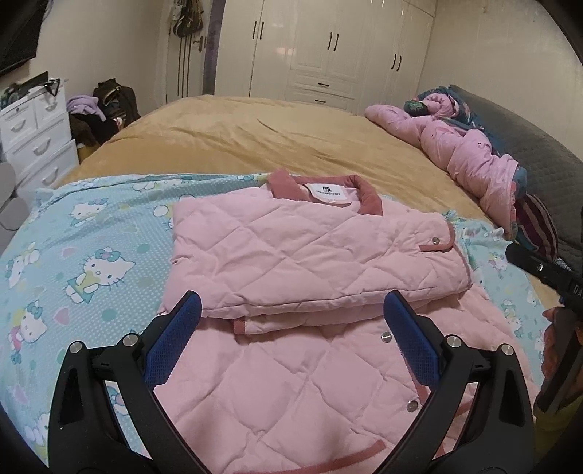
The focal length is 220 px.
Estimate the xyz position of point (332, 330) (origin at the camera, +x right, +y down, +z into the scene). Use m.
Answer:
(0.048, 0.114, 0.241)

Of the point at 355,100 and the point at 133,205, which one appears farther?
the point at 355,100

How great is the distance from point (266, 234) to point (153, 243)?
192 millimetres

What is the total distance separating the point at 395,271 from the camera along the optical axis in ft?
0.849

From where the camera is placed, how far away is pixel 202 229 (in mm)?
266

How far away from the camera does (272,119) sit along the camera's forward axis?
3.114 feet

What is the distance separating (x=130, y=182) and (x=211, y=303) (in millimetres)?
388

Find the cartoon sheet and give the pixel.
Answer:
(91, 263)

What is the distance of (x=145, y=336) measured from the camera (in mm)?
65

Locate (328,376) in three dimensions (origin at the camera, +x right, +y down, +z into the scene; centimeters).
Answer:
(3.8, 14.8, 19.3)

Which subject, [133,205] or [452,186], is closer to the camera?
[133,205]

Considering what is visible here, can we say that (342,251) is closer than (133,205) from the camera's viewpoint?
Yes

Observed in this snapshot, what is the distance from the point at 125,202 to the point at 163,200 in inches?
3.22

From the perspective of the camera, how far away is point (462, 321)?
254mm

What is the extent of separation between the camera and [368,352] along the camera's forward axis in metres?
0.220

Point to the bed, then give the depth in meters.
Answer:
(291, 139), 0.732 meters

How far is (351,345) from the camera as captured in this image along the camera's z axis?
0.741ft

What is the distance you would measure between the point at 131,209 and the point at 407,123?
56.90 inches

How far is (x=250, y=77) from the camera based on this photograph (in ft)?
6.414
